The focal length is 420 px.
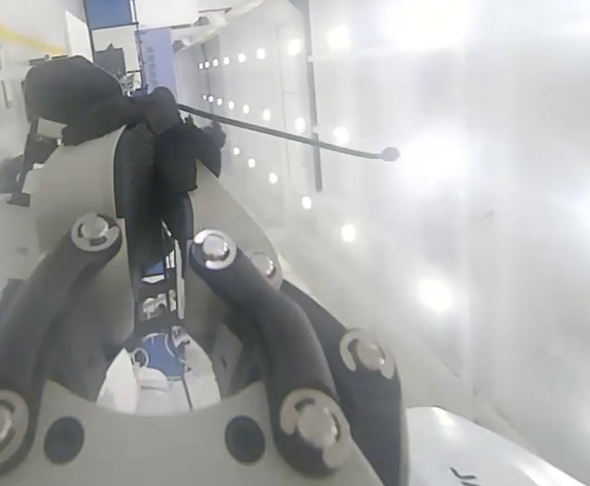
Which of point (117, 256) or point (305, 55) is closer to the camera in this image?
point (117, 256)

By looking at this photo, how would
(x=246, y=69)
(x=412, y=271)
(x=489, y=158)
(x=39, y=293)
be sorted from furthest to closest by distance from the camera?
(x=246, y=69), (x=412, y=271), (x=489, y=158), (x=39, y=293)

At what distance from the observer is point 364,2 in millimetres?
5550

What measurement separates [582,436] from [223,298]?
18.668 feet

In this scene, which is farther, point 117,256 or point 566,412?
point 566,412

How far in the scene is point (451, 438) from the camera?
0.44 metres

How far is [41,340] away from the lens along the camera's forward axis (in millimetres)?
67

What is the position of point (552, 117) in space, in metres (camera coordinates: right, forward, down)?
(2.213, 4.499, -1.220)

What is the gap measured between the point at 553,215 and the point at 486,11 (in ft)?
6.74

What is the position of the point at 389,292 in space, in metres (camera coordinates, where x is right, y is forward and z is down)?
(1.065, 6.321, 0.537)

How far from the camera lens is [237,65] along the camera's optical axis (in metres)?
7.11

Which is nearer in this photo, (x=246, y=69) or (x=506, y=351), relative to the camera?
(x=506, y=351)

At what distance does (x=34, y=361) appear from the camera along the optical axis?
6.4 centimetres

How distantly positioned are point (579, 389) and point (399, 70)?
3.46 m

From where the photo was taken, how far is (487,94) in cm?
482.6

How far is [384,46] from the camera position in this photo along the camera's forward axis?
5.50 meters

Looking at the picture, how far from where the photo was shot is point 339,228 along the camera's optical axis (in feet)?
22.12

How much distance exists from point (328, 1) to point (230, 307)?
687.1 centimetres

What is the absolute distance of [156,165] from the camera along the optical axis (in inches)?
4.79

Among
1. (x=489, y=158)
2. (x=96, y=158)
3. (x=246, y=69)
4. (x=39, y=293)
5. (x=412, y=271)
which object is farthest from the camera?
(x=246, y=69)

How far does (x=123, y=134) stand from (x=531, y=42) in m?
5.21

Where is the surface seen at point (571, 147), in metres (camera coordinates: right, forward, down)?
(2.298, 4.483, -0.936)
